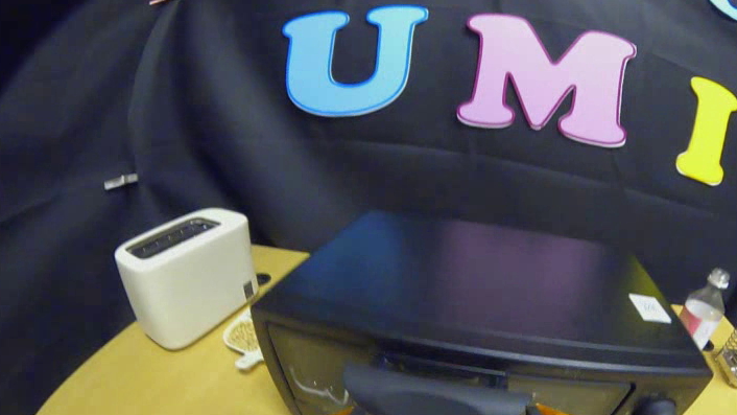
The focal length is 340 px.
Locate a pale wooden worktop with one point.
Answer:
(121, 410)

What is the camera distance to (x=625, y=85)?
53.1 centimetres

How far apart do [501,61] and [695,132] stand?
0.481m

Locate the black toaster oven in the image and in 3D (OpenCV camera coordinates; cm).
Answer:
(478, 325), at (6.5, 8.0, 18.5)

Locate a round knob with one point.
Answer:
(655, 410)

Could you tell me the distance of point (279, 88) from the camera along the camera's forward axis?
0.722m

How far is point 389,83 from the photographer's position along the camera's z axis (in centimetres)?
67.0

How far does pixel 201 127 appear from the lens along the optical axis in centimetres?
76.5

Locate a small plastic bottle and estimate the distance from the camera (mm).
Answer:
[706,306], 256 mm

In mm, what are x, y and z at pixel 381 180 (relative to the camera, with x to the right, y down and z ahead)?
(25, -65, 714)

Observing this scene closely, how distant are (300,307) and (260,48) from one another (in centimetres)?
75.7

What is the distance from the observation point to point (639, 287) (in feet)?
0.728

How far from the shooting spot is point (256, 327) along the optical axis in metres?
0.216

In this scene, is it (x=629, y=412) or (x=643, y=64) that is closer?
(x=629, y=412)

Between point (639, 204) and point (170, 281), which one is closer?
point (170, 281)

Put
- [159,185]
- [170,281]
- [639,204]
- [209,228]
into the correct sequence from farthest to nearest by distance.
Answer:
[159,185] > [639,204] > [209,228] > [170,281]

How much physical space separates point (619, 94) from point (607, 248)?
0.480 metres

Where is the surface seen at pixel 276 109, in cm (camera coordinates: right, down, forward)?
(-21.5, -25.9, 73.2)

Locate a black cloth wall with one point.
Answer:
(81, 170)

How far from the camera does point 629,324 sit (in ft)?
0.567

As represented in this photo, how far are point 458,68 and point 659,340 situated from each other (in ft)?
2.109

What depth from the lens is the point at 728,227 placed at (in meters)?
0.502

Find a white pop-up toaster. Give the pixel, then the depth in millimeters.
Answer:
(187,276), 399 millimeters
